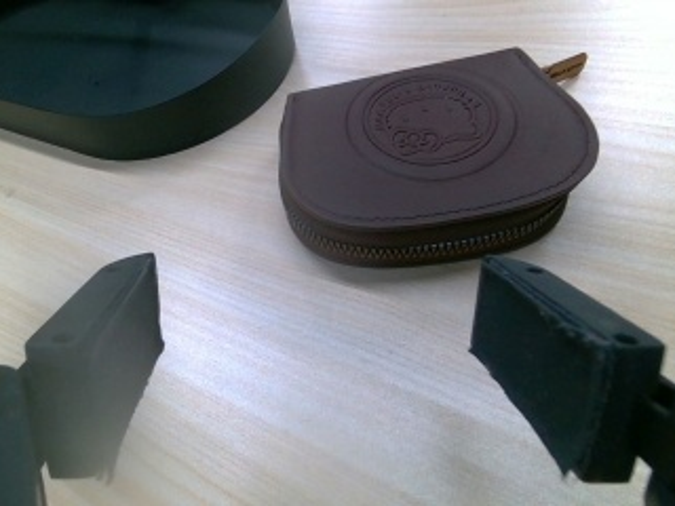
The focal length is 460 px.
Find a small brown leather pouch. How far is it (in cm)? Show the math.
Position in the image: (439, 152)
Edge pixels: (283, 195), (596, 132)
Span in pixels = √((596 - 283)² + (195 - 132)²) = 319 px
Physical span ≈ 10.7 cm
Distance from the camera = focal length · physical span / span in pixels = 460 · 10.7 / 319 = 15.4 cm
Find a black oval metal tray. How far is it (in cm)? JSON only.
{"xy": [117, 79], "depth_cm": 27.9}
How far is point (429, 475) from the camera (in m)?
0.128
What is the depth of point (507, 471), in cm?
12.5
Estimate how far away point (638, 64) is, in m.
0.198
